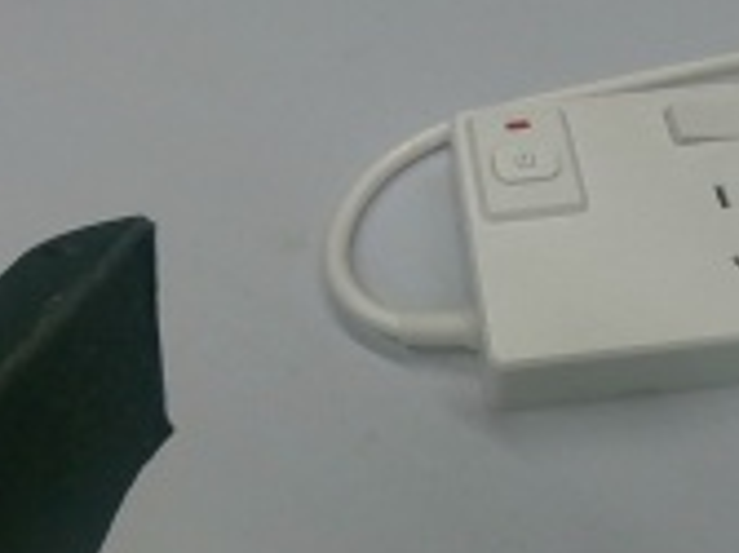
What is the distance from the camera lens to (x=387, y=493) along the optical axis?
246 mm

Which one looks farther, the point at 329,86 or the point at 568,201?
the point at 329,86

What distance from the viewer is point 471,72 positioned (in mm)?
323

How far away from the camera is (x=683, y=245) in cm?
24.8

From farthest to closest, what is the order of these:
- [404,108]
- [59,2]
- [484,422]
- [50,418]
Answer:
[59,2] > [404,108] > [484,422] > [50,418]

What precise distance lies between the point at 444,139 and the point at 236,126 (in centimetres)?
7.0

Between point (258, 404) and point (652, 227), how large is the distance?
0.115 m

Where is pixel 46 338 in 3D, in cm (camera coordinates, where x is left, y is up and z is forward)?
(2.5, -0.5, 7.8)

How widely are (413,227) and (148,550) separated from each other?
4.50 inches

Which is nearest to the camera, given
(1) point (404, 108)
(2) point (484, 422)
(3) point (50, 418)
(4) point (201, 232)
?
(3) point (50, 418)

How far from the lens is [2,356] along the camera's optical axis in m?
0.075

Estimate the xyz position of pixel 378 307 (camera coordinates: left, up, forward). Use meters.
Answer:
(-0.003, -0.008, 0.265)

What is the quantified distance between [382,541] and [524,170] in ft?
0.344

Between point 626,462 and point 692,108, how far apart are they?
0.341 ft

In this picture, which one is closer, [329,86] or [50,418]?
[50,418]

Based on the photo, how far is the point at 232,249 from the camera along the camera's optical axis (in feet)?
0.954

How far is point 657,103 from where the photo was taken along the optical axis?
27.6 cm

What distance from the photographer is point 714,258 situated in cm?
24.5

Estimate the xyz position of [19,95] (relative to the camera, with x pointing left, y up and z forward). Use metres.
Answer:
(0.119, 0.063, 0.334)

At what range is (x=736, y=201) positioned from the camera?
254mm

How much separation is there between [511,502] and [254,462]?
66 mm

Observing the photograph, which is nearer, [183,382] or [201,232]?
[183,382]

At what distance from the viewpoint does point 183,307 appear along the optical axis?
28.1 centimetres
